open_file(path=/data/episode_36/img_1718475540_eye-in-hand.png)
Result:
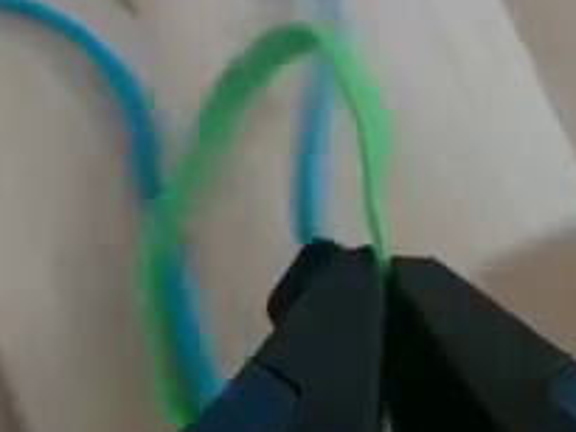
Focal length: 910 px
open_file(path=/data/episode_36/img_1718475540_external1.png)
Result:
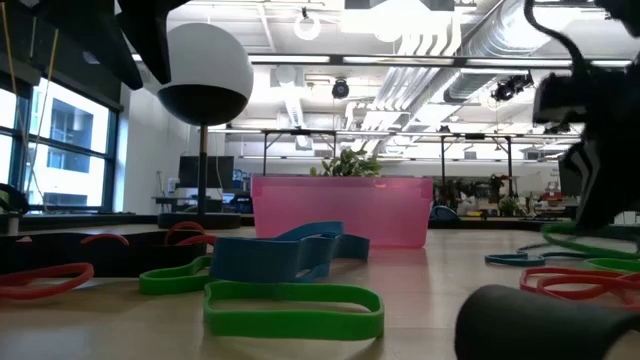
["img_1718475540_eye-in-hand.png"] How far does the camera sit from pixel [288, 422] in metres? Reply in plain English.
Close to 0.066 m.
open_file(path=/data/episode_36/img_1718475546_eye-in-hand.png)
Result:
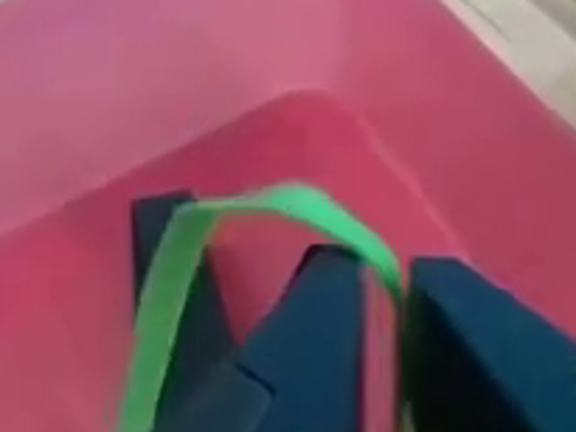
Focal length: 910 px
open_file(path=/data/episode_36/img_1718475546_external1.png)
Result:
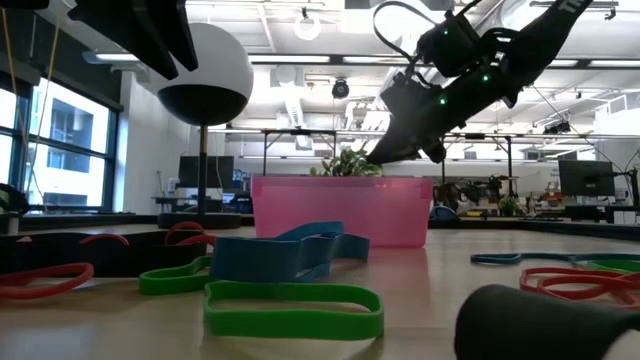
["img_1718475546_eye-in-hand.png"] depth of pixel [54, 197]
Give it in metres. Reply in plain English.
Roughly 0.267 m.
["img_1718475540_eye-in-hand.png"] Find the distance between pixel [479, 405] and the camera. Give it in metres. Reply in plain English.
The camera is 0.068 m from pixel [479, 405].
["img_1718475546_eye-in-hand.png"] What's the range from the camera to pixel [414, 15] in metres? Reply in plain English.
Its depth is about 0.214 m.
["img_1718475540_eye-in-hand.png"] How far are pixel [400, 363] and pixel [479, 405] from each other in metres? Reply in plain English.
0.021 m or so.
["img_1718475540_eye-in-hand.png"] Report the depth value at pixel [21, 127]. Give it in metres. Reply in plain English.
I'd say 0.136 m.
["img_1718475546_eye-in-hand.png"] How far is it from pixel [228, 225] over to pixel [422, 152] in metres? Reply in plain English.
Roughly 0.057 m.
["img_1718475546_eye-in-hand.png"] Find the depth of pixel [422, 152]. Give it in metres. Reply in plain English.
Maybe 0.244 m.
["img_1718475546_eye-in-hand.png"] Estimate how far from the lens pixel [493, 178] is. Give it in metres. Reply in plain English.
About 0.211 m from the camera.
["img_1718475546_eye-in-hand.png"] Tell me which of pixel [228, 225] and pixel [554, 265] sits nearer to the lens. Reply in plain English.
Going with pixel [554, 265].
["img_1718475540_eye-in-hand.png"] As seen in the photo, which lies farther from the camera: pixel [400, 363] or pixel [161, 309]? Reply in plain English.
Looks like pixel [161, 309].
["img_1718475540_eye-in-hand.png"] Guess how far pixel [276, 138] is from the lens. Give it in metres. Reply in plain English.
Somewhere near 0.132 m.
